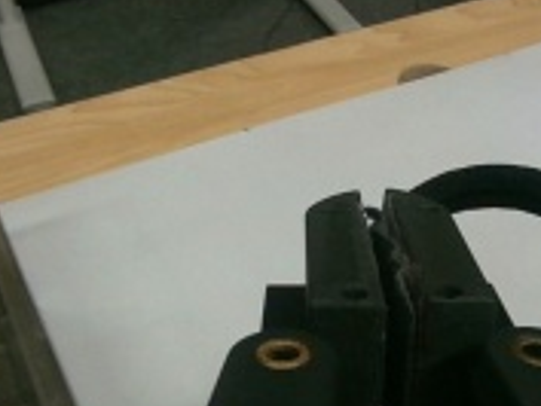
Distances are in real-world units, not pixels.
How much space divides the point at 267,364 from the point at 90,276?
26.3 cm

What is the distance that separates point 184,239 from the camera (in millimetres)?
337

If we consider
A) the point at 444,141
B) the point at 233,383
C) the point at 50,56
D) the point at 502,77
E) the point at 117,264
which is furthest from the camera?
the point at 50,56

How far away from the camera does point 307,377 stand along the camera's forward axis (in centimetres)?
6.9

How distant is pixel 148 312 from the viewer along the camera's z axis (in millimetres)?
304

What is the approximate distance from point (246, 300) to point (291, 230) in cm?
5.0

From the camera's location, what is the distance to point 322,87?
46.8 centimetres

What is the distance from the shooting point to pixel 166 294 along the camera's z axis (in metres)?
0.31

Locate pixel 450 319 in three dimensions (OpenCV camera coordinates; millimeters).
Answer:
(21, 14, 76)

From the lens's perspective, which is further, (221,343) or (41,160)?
(41,160)

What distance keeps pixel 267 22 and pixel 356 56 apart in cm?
126.7

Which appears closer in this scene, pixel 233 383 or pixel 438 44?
pixel 233 383

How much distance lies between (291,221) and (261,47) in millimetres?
1346

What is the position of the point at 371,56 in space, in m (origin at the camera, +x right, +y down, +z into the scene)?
(0.076, -0.109, 0.496)

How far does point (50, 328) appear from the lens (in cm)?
29.9

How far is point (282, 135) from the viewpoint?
1.299ft

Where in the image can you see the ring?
(515,184)

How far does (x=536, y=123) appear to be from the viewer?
406 millimetres
